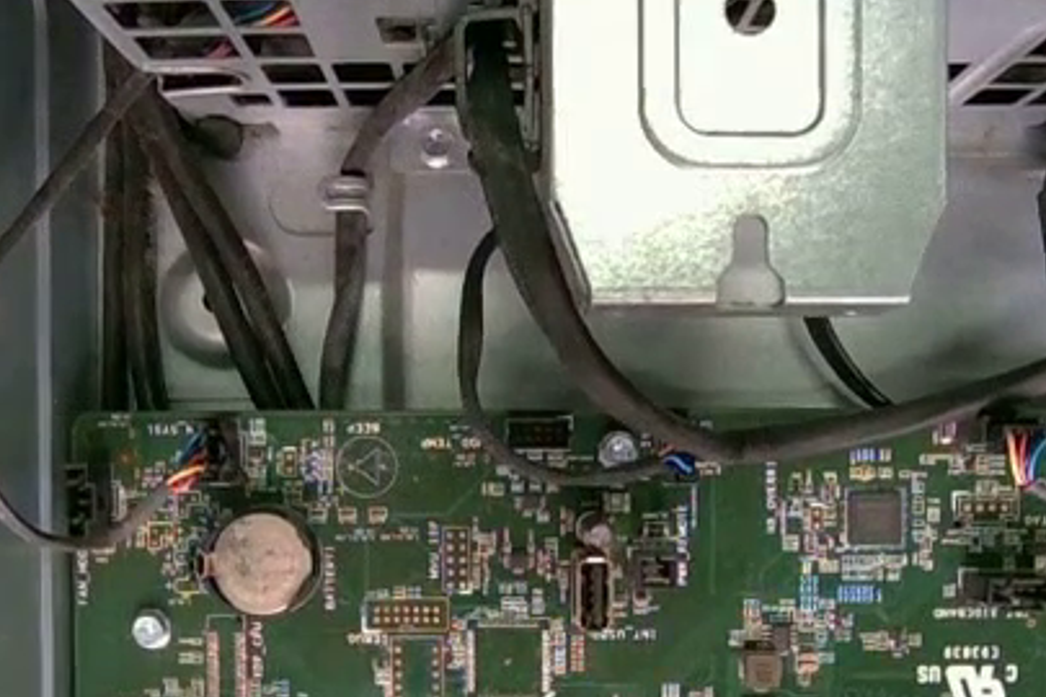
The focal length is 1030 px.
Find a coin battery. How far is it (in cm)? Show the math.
Position in the image: (264, 561)
Opposite edges: (225, 599), (300, 524)
Span in pixels = √((300 − 225)² + (599 − 524)²) = 106 px
Physical span ≈ 2.1 cm
Depth = focal length × physical span / span in pixels = 1030 × 2.1 / 106 = 20.4 cm
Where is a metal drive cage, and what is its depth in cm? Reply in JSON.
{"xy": [755, 73], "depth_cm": 12.3}
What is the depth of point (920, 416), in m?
0.197
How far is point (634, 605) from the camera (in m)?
0.206
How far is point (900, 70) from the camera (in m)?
0.123
